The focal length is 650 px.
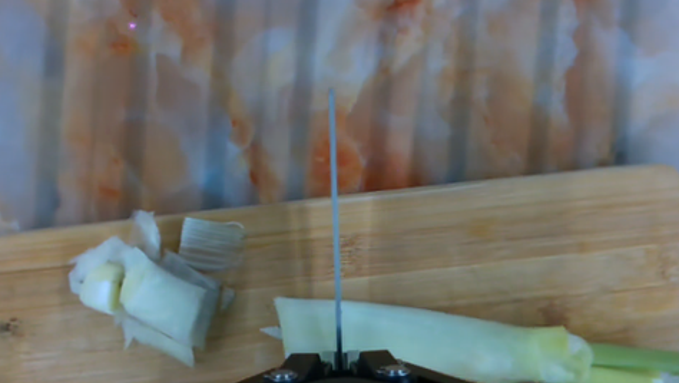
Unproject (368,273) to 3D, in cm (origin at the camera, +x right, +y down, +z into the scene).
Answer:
(1.4, 3.9, 30.9)

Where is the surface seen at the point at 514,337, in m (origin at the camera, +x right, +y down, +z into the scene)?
(0.081, 0.067, 0.298)

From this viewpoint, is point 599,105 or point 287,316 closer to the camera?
point 287,316

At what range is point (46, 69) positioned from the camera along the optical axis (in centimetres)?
31.9

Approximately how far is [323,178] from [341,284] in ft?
0.177

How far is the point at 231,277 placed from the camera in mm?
306

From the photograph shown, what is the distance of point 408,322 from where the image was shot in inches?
11.81

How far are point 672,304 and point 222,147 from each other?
232 millimetres

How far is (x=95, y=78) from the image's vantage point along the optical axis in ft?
1.049

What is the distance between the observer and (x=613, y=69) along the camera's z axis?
1.072 ft

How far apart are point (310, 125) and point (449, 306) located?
0.112m

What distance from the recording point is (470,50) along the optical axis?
32.5cm

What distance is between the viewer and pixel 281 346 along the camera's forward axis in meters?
0.308

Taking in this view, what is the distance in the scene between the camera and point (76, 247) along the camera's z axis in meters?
0.304

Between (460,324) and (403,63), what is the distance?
0.428ft

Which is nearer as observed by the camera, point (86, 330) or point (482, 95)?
point (86, 330)
